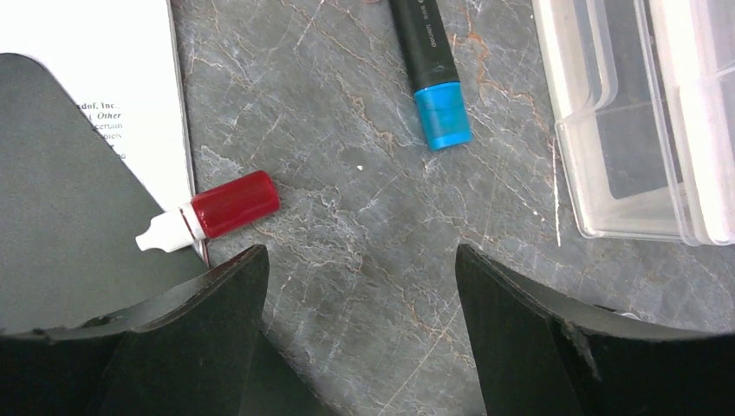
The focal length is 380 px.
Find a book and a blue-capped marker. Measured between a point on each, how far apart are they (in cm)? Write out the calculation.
Book: at (100, 42), depth: about 15.8 cm
Blue-capped marker: at (437, 62), depth: about 19.3 cm
Gap in the image plane: about 15.0 cm
Depth gap = 19.3 - 15.8 = 3.5 cm
Total distance = sqrt(gap in the image plane^2 + depth gap^2) = sqrt(15.0^2 + 3.5^2) = 15.4 cm
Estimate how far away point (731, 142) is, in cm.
16.3
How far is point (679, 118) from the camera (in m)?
0.17
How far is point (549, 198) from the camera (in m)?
0.23
